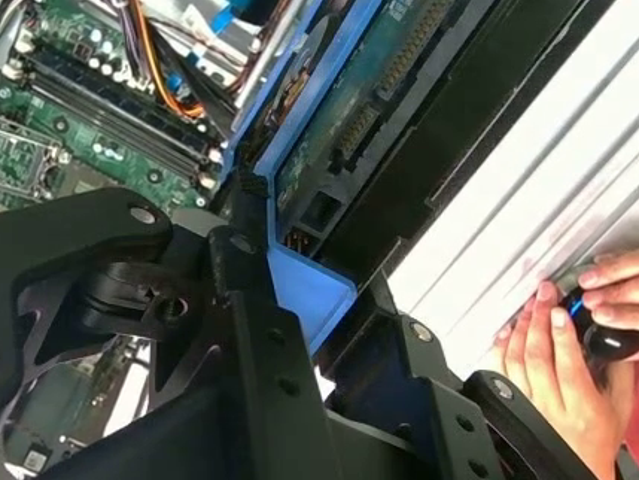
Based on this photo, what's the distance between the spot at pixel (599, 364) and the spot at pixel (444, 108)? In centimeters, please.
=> They're about 42.5 centimetres apart.
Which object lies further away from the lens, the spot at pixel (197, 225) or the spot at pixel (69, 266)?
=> The spot at pixel (197, 225) is the farther one.
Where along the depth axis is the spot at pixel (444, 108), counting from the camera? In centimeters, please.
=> The camera is 11.5 centimetres from the spot at pixel (444, 108).
